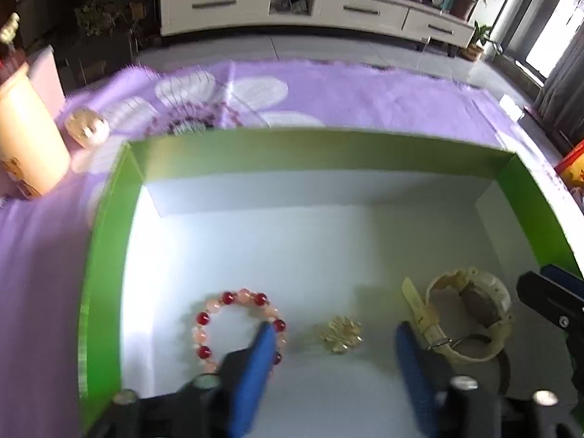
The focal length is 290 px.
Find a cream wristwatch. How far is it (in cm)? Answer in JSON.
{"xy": [470, 319], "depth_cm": 19.1}
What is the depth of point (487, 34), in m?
1.68
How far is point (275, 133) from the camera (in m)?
0.15
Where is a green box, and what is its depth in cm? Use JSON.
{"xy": [103, 256], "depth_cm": 10.0}
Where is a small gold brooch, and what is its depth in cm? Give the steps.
Location: (341, 333)
Endpoints: (324, 344), (359, 323)
Size in the image = √((359 - 324)² + (344 - 323)²) = 41 px
Physical size ≈ 2.4 cm
Depth = focal length · physical size / size in the image = 290 · 2.4 / 41 = 17.0 cm
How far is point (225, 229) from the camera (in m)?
0.19
